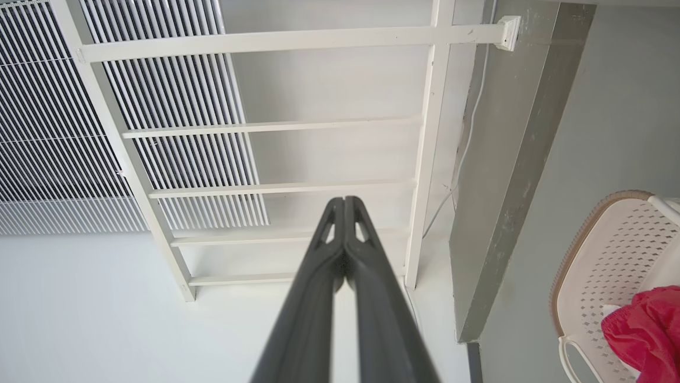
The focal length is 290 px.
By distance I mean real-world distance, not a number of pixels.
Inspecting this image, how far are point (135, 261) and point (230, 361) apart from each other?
1.701ft

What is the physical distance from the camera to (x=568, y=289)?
0.433 m

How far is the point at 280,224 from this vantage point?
39.89 inches

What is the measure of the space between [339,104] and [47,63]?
780mm

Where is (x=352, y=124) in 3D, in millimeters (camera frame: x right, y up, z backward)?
(33, 181, -781)

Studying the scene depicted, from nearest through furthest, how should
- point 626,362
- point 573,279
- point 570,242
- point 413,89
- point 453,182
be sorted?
point 626,362 < point 573,279 < point 570,242 < point 413,89 < point 453,182

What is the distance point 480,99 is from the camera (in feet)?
2.360

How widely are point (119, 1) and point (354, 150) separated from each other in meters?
0.686

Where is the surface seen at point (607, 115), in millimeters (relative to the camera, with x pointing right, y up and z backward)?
(446, 126, -469)

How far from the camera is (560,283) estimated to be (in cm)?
43.5

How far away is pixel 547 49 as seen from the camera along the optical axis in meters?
0.567

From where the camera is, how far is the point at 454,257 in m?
0.925

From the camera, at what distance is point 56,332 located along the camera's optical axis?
955 mm

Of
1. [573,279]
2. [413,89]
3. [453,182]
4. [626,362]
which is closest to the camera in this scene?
[626,362]

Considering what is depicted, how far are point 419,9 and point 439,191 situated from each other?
576 mm

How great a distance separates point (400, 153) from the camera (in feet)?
2.912

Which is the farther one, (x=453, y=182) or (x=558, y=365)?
(x=453, y=182)

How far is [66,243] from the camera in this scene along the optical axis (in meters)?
1.073

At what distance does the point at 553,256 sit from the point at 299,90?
0.735 meters

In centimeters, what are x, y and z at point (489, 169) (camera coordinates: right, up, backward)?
(37.2, 5.5, -72.0)

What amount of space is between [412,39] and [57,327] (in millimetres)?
1454

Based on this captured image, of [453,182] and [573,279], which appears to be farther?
[453,182]

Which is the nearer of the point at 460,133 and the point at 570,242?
the point at 570,242
